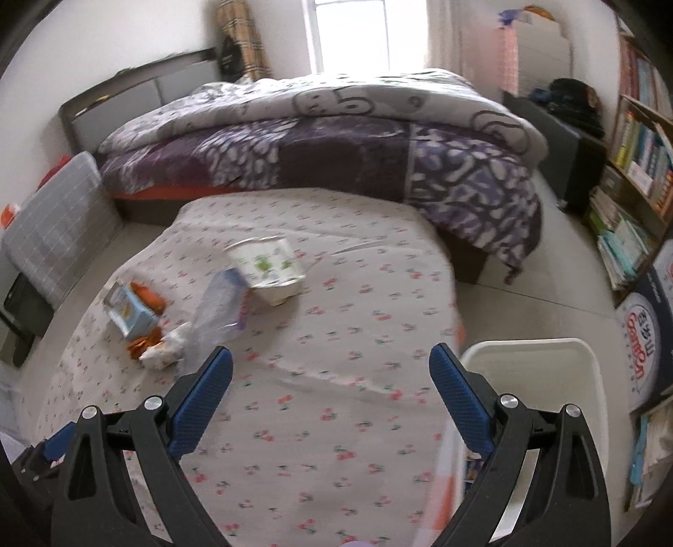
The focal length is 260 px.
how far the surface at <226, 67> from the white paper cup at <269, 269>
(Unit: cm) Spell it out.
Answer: two hundred forty-seven centimetres
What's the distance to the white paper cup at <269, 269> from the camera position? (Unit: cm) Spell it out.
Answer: thirty-one centimetres
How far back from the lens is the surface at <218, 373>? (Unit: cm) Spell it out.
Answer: ten centimetres
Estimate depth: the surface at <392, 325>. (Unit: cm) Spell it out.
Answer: twenty-eight centimetres
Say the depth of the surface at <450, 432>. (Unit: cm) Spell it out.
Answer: nineteen centimetres
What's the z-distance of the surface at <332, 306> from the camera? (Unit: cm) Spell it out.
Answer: thirty centimetres
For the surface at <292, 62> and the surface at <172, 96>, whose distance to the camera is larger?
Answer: the surface at <292, 62>
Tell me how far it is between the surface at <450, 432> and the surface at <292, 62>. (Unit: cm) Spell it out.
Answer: two hundred ninety-five centimetres
